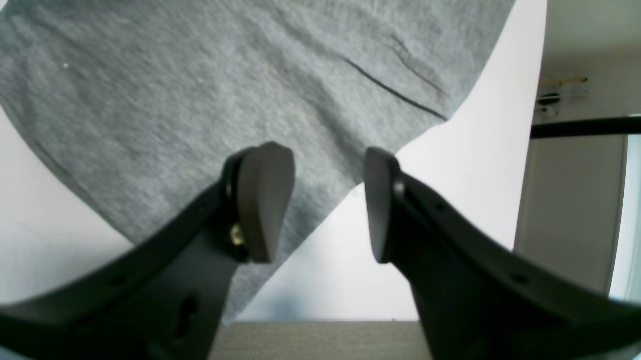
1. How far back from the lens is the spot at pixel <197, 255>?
2.7 inches
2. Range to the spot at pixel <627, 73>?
49.9 inches
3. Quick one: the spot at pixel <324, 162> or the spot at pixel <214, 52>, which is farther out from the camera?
the spot at pixel <324, 162>
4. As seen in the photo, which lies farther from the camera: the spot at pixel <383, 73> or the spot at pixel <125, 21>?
the spot at pixel <383, 73>
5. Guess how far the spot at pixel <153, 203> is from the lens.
5.3 inches
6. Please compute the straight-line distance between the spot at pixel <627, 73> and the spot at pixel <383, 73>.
71.7 inches
